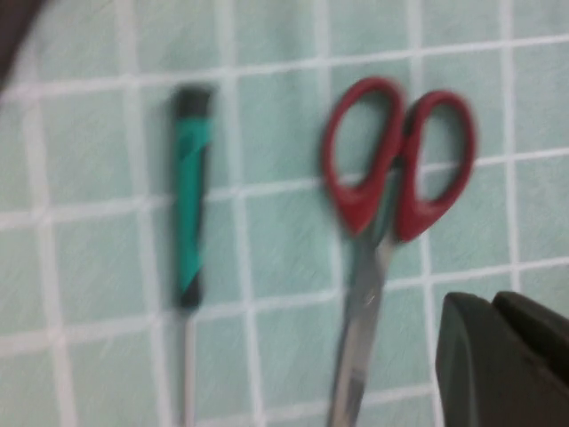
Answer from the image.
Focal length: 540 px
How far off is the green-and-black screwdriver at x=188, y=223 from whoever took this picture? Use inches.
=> 9.3
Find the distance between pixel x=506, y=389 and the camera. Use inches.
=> 2.9
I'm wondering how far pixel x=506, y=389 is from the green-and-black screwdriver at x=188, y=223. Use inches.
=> 7.1
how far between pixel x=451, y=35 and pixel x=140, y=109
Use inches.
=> 5.5
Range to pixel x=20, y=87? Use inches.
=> 9.1
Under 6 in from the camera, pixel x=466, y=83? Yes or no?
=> No.
